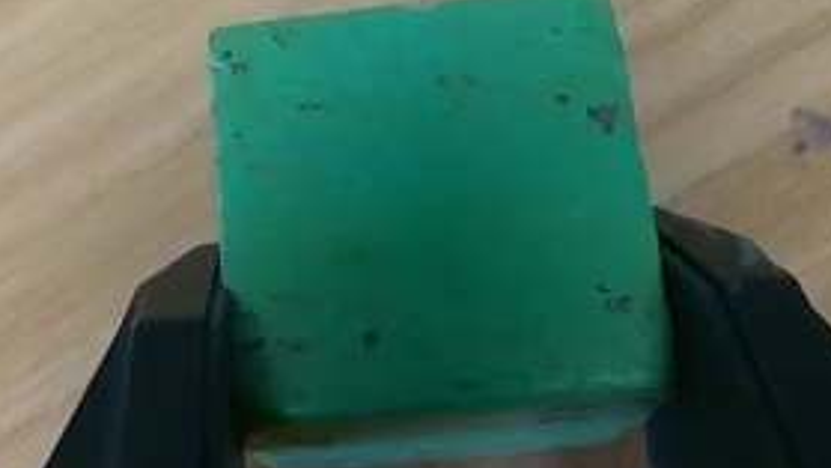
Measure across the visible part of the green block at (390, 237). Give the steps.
Physical size ~ 3.9 cm
Opposite edges: (222, 257), (651, 207)
Size in the image = sqrt((651 - 222)**2 + (257 - 207)**2) = 432 px
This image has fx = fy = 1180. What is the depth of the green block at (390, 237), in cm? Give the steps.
Distance from the camera = focal length * physical size / size in the image = 1180 * 3.9 / 432 = 10.7 cm
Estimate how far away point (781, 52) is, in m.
0.150
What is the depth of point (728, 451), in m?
0.095
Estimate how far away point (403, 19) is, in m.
0.112
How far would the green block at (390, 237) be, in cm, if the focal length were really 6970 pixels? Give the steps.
Distance from the camera = focal length * physical size / size in the image = 6970 * 3.9 / 432 = 62.9 cm
